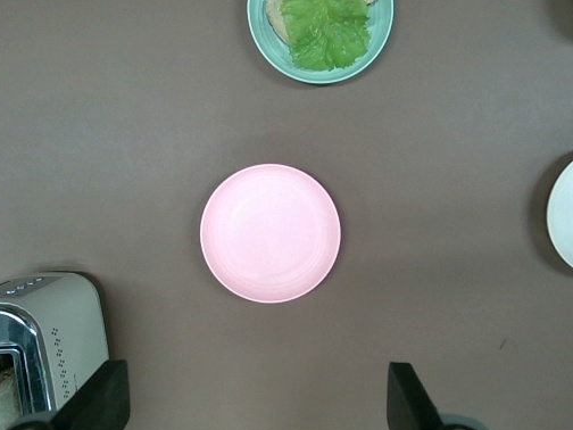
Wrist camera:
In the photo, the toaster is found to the left of the gripper.
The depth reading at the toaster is 49.4 cm.
